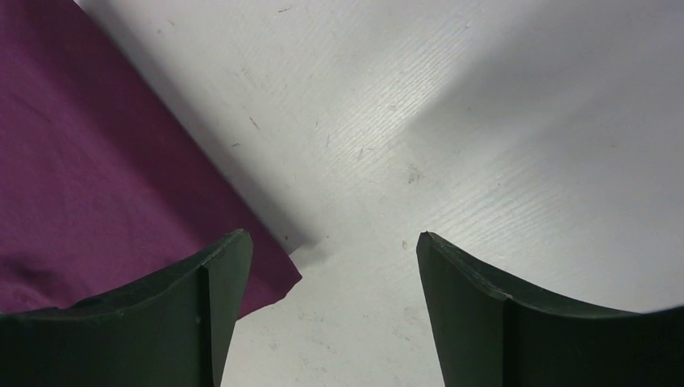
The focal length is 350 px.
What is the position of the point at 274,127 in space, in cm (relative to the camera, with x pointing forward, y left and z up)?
(26.8, 4.9, 5.0)

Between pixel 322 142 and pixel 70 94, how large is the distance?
0.595 feet

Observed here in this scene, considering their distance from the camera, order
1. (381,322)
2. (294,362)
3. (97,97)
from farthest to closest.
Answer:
(294,362) → (381,322) → (97,97)

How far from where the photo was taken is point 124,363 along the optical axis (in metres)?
0.063

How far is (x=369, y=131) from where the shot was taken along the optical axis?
0.775 ft

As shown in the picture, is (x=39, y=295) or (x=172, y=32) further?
(x=39, y=295)

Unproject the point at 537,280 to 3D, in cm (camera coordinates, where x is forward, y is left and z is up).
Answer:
(22.4, -12.8, -5.7)

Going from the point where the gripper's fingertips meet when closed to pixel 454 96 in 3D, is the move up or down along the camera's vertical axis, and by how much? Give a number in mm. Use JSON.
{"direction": "up", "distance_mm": 75}

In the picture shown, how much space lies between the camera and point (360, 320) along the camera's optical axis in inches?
11.98

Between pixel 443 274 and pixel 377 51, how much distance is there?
151 millimetres

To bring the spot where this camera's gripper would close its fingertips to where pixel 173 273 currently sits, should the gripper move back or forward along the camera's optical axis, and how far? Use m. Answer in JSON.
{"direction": "back", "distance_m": 0.055}

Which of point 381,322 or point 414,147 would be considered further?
point 381,322

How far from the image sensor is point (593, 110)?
0.178 m

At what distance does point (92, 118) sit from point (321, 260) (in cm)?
20.0

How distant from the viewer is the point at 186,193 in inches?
10.19

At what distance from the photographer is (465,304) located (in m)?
0.095

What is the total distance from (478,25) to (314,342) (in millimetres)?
300

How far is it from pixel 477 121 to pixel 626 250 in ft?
0.362

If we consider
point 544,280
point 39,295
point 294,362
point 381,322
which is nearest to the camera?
point 544,280

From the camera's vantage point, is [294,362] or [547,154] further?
[294,362]

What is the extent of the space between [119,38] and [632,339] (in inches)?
14.91

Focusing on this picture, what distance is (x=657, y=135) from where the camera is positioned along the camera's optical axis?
6.71 inches

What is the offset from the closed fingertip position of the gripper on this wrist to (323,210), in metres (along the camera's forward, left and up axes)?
(0.129, 0.010, 0.005)

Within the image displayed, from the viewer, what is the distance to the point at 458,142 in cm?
21.4

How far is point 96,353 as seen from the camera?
0.182 feet

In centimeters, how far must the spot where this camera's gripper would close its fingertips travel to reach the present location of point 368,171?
10.7

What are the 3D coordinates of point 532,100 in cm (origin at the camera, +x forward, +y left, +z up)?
(18.8, -10.5, 5.0)
